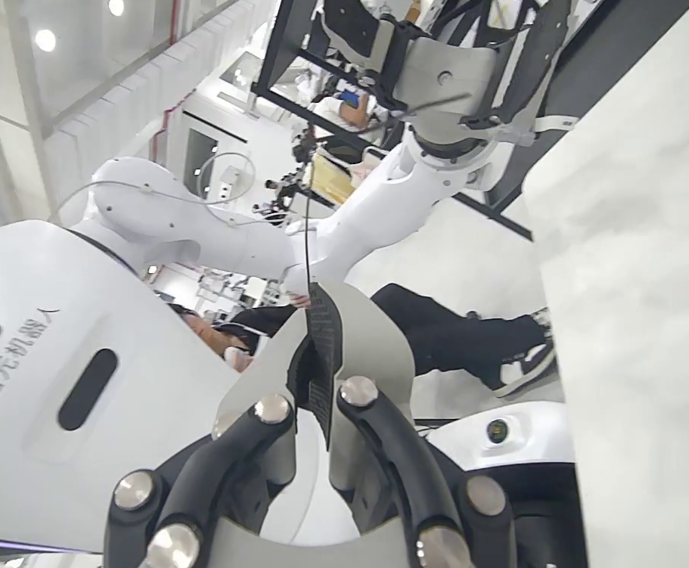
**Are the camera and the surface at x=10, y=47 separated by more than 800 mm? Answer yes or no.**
yes

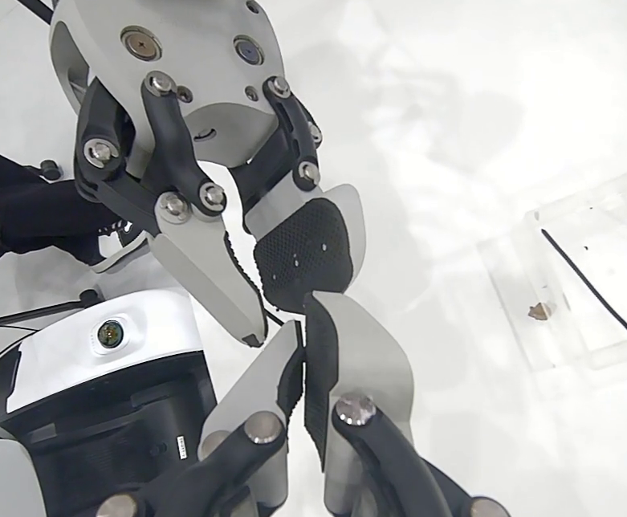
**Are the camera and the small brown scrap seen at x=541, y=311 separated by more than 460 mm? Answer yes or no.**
no

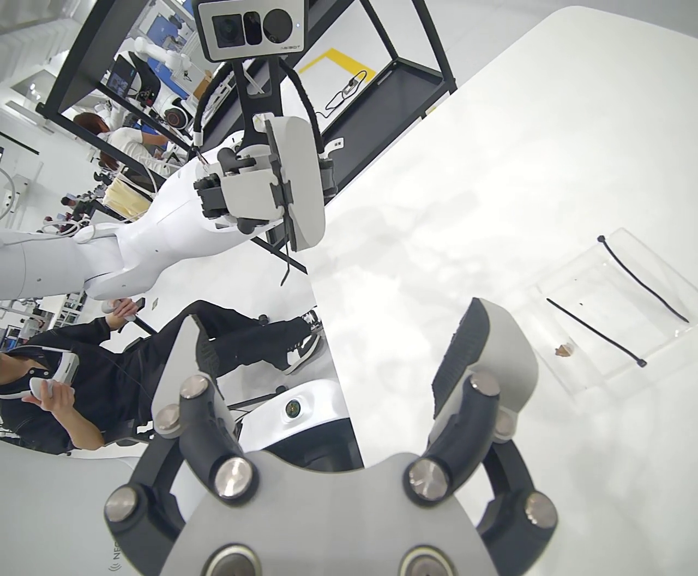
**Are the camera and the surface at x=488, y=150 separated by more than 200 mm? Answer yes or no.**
yes

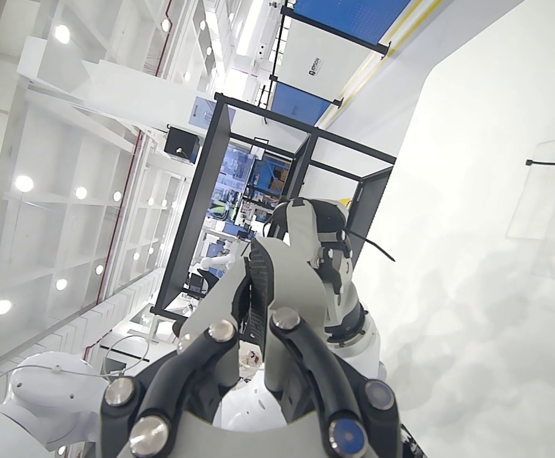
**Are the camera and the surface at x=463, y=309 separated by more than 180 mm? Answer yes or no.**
yes

